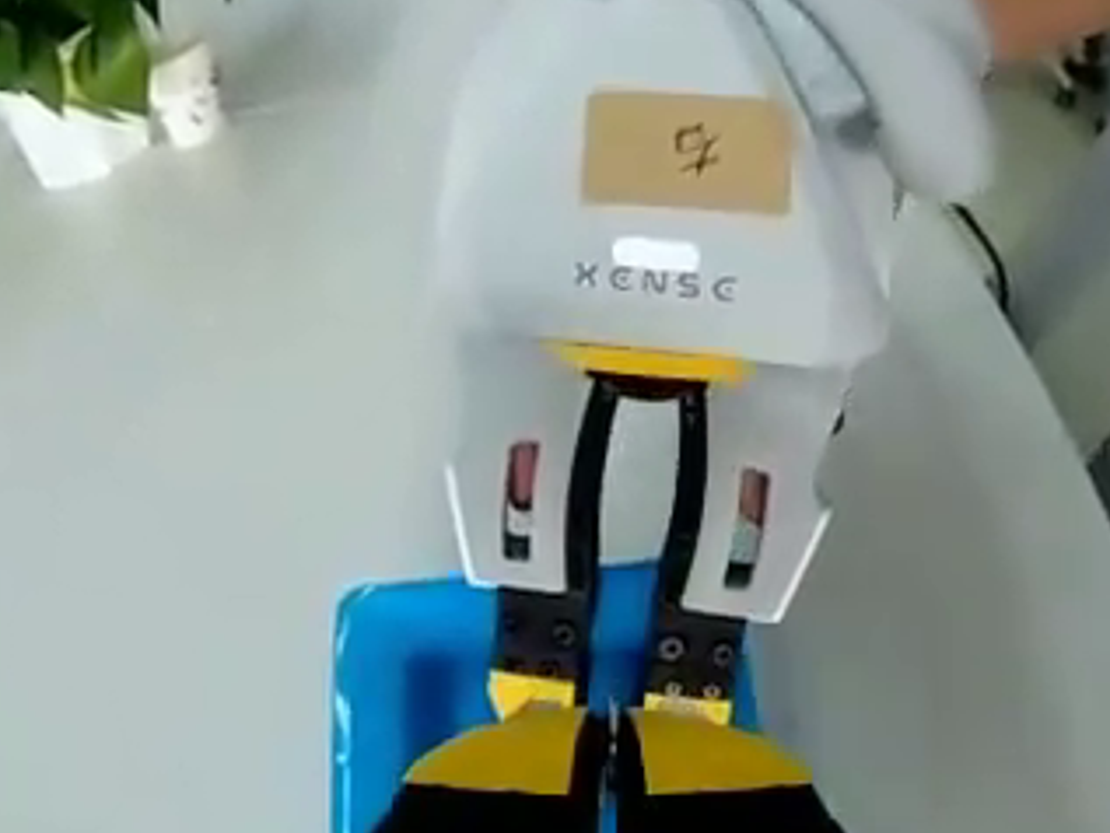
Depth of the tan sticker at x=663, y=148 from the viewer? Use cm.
Approx. 8.8 centimeters
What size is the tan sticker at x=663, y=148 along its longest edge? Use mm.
Approx. 25 millimeters
